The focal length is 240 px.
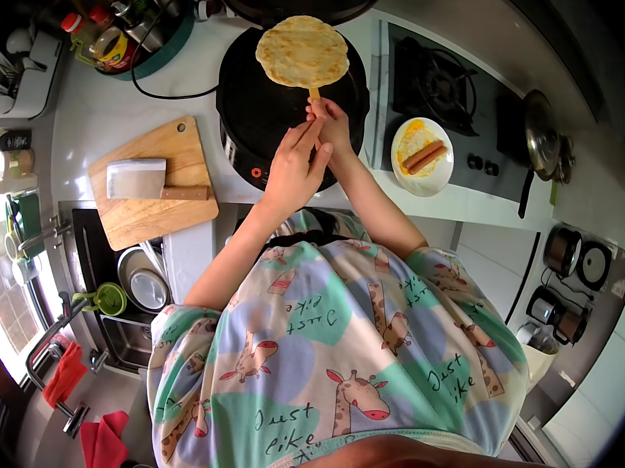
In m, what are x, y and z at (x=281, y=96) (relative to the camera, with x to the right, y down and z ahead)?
(-0.062, -0.287, 0.439)

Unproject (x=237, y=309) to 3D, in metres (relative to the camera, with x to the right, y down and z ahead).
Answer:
(-0.084, 0.084, 0.251)

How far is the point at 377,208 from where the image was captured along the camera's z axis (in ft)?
1.228

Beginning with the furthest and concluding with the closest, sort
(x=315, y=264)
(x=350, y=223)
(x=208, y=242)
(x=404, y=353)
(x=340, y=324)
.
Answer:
(x=208, y=242), (x=350, y=223), (x=315, y=264), (x=340, y=324), (x=404, y=353)

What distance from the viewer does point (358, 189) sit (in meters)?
0.379

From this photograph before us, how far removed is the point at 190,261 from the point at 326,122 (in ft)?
1.522

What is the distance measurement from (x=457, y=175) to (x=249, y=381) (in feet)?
2.811

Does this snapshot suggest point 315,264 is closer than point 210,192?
Yes

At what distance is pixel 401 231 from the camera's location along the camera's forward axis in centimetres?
36.7

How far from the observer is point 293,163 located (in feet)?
1.045

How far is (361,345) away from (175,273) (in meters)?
0.549

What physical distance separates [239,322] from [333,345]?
102 millimetres

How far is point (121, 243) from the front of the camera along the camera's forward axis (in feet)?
1.621

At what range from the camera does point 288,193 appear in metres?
0.327

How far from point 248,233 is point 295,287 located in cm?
12.1

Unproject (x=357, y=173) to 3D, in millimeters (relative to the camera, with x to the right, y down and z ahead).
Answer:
(72, -98, 374)

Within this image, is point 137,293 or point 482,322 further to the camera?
point 137,293

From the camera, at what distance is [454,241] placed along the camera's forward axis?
5.531 feet

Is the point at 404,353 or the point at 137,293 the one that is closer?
the point at 404,353

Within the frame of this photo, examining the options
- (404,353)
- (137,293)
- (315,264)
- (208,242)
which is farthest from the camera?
(137,293)

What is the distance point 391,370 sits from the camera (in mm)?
164

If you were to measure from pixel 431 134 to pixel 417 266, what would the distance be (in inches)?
15.88

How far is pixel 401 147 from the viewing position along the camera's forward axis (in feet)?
1.794
